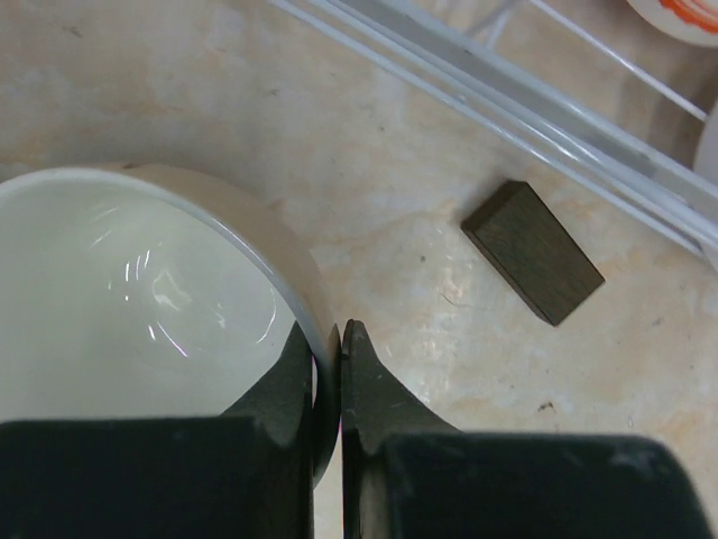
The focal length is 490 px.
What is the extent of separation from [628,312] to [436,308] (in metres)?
0.094

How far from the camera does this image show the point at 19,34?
16.6cm

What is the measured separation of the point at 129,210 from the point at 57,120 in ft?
0.192

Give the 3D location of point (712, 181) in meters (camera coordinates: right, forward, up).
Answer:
(0.129, 0.183, 0.032)

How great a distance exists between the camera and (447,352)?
8.75 inches

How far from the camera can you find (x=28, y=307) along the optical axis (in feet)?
0.465

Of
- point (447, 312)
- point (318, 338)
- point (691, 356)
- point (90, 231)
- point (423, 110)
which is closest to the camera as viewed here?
point (318, 338)

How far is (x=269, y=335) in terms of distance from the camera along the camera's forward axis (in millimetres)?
174

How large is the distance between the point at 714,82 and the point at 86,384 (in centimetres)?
27.7

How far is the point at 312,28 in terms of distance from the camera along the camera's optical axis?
183 mm

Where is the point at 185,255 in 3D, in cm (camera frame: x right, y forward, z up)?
(-6.2, 16.9, 0.5)

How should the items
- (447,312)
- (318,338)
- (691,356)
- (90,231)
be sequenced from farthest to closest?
(691,356), (447,312), (90,231), (318,338)

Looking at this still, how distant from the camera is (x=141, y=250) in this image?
16.4 cm

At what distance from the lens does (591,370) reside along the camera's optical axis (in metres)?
0.238

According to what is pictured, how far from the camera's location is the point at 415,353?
220 millimetres

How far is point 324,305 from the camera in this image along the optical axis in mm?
125

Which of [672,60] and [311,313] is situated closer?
[311,313]

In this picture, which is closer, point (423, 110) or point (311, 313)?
point (311, 313)

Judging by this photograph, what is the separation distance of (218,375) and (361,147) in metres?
0.104

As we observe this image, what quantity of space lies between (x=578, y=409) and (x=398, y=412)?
19.4cm

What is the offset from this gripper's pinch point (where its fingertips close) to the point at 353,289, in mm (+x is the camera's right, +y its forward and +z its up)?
(6, 59, 11)

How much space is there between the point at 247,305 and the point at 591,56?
0.565 feet

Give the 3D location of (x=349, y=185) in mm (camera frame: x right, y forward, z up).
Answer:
(-4, 198, 34)

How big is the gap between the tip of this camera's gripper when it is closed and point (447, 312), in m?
0.083

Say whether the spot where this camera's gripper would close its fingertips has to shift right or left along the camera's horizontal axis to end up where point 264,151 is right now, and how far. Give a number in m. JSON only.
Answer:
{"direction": "left", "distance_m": 0.029}

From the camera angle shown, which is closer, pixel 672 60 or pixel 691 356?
pixel 672 60

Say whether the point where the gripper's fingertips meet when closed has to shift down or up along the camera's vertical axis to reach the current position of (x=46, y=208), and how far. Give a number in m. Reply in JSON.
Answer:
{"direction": "up", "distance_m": 0.036}
